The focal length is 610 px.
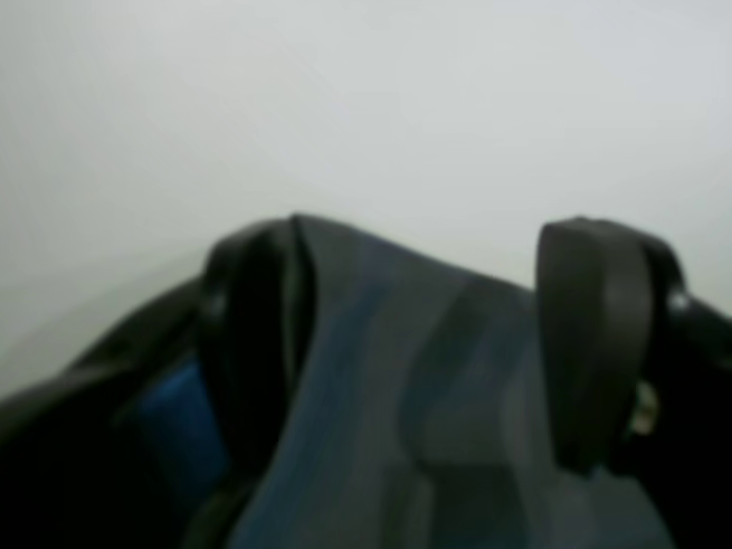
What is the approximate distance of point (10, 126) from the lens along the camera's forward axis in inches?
4.37

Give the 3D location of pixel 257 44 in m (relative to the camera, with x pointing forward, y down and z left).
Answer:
(0.122, -0.044, 0.020)

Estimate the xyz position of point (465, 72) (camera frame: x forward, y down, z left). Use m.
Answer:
(0.133, -0.044, -0.022)

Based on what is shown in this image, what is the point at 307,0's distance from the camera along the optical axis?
0.403 feet

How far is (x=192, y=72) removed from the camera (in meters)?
0.119

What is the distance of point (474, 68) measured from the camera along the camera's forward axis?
5.24 inches

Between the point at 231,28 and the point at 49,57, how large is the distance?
0.103 feet

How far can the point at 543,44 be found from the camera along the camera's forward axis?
13.7 centimetres

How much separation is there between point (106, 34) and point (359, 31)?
0.046 metres

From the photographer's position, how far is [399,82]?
0.423ft

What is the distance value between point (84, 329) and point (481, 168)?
0.086 m

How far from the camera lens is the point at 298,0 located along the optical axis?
4.82 inches

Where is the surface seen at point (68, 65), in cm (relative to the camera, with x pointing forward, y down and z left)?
(11.3, -3.6, 5.1)

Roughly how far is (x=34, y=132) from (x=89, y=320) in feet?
0.111

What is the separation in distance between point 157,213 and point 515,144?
0.078 metres

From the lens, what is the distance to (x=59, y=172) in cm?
11.4

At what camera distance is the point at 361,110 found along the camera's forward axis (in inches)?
5.03
